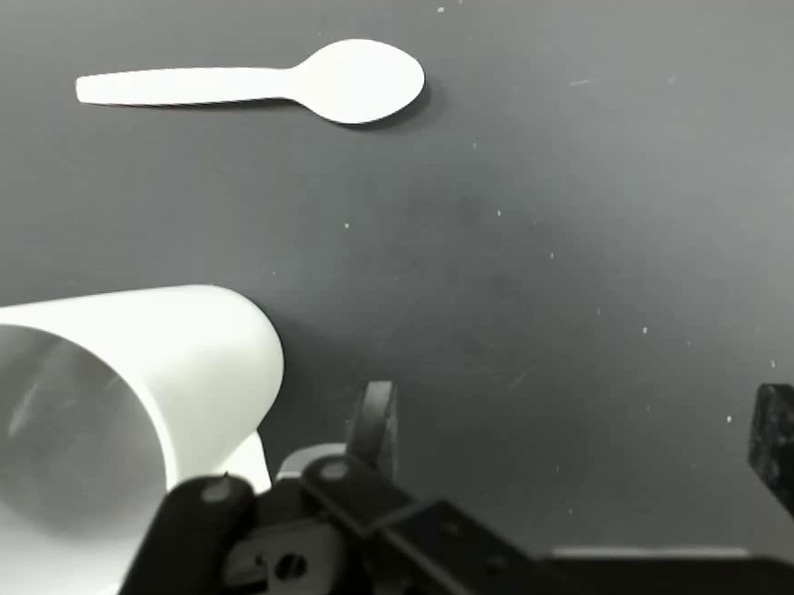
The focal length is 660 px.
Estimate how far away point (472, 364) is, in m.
0.296
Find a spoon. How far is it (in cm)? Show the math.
Position in the image: (360, 78)
Endpoints: (77, 81), (423, 81)
Apparent size = 423 - 77 = 346 px
True size ≈ 14.4 cm
Distance from the camera = focal length × true size / apparent size = 660 × 14.4 / 346 = 27.5 cm
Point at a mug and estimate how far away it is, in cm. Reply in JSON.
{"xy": [58, 405], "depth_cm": 30.0}
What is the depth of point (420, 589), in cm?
9.0
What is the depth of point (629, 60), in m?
0.270
